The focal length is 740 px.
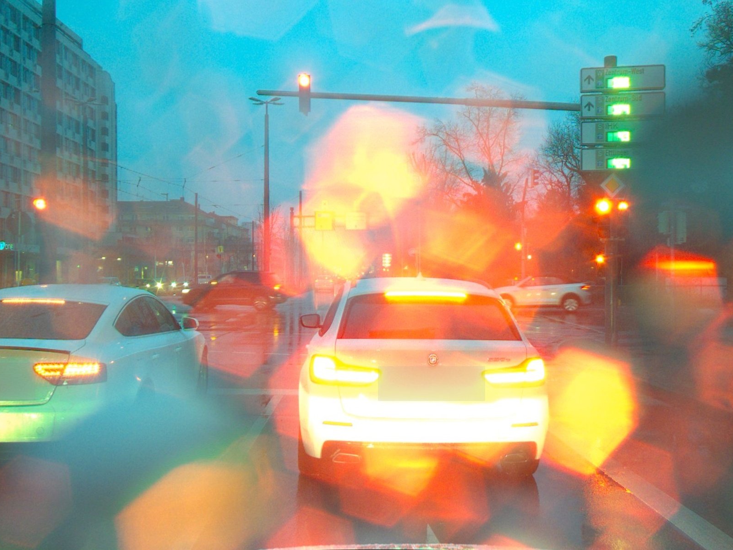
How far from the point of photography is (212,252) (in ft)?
159

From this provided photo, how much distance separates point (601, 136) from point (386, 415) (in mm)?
13075

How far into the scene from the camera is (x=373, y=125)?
224 feet

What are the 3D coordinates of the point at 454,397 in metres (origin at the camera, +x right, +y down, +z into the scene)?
(0.57, 0.76, 4.84)

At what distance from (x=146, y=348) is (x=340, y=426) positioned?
2.27 metres

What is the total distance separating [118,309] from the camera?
6.06 metres

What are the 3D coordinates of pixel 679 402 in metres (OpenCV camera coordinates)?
(3.96, 1.54, 9.32)

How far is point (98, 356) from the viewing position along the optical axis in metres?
5.25

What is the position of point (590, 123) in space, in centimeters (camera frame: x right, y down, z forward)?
(497, -319, 1631)

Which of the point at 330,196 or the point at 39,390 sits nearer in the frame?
the point at 39,390

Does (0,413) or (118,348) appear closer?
(0,413)

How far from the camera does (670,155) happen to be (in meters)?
16.0

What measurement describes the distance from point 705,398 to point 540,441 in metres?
5.09

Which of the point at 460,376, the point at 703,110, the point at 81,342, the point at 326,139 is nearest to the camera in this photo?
the point at 460,376

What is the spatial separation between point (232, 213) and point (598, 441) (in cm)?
4537

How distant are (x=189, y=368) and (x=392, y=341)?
11.1 feet

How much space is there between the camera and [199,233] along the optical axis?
1905 inches

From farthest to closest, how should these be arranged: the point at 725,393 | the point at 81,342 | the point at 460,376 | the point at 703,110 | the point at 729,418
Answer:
the point at 703,110 → the point at 725,393 → the point at 729,418 → the point at 81,342 → the point at 460,376

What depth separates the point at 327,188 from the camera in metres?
69.2

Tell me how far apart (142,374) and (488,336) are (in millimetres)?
2672

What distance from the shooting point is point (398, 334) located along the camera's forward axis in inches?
194

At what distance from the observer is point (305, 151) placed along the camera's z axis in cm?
6860

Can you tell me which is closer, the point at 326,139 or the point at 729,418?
the point at 729,418
